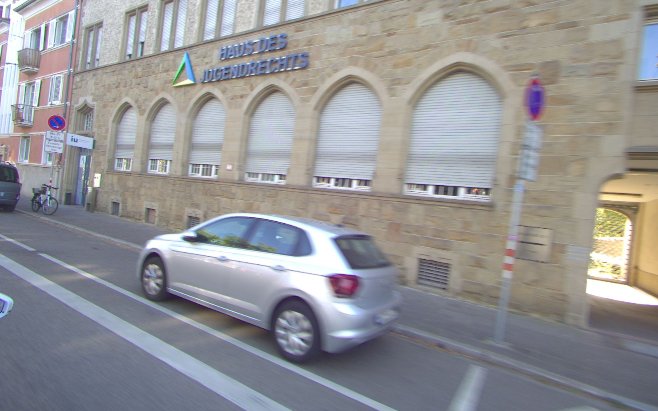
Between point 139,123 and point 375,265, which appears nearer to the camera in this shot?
point 375,265

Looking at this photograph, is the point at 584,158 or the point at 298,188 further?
the point at 298,188

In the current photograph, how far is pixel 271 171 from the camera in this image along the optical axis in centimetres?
1018

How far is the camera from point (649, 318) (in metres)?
7.34

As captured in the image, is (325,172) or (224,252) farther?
(325,172)

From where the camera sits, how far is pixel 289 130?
392 inches

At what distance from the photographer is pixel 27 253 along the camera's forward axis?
679 centimetres

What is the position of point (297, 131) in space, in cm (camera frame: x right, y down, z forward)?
(-93, -224, 943)

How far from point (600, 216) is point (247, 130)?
9.09 m

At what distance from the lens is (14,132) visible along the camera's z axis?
2139 centimetres

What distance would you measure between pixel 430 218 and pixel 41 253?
8.15 m

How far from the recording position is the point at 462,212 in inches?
277

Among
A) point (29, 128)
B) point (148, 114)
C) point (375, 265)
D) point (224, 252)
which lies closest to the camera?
point (375, 265)

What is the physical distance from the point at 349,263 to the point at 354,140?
18.8 feet

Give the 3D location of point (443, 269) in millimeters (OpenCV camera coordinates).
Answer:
(2426, 1122, 7257)

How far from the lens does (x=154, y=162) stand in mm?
13711

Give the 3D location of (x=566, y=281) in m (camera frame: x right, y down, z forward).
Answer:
(4.21, 1.14, 6.04)

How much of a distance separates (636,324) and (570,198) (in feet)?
9.72

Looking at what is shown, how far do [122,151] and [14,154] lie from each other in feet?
40.0

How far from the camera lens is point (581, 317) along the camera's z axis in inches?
232

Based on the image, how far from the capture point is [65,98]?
17.3 meters

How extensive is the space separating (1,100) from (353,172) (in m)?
27.5

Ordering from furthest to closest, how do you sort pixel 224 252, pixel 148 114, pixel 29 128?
1. pixel 29 128
2. pixel 148 114
3. pixel 224 252
